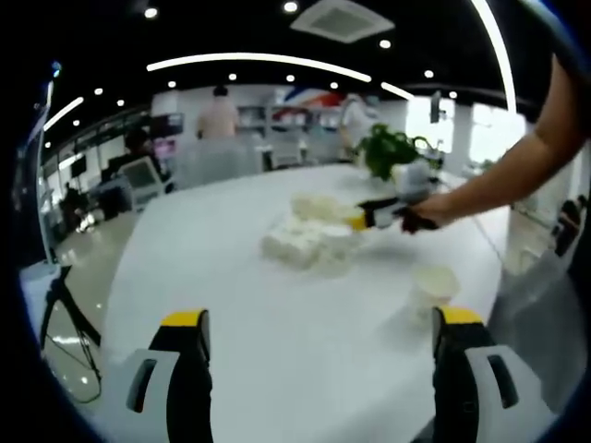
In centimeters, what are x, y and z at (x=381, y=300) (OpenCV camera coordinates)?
(11.0, 12.1, 29.5)

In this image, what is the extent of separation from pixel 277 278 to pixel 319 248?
9.3 centimetres

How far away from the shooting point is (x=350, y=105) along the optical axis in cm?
140.9

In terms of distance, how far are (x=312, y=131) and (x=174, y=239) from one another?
220.39 inches

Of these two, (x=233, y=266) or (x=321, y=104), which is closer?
(x=233, y=266)

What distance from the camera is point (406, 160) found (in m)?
0.736

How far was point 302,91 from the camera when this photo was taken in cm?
488.9

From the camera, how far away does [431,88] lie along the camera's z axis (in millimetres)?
3460

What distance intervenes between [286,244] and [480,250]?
1.736 feet

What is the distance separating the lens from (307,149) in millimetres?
2974

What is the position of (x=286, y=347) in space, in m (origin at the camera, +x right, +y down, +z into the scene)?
(-0.037, 0.157, 0.221)

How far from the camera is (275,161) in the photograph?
2848 mm

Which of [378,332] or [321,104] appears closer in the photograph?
[378,332]

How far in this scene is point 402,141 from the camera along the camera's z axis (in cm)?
72.6

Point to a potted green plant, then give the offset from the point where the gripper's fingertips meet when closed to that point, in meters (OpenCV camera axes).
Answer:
(392, 152), offset (0.313, -0.347, 0.581)

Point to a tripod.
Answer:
(60, 305)

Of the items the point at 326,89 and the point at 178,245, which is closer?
the point at 178,245

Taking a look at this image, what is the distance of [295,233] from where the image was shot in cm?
38.1

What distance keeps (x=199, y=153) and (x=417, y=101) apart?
6.212m

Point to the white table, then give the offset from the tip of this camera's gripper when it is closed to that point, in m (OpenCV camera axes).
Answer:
(231, 305), offset (-0.132, 0.075, 0.154)
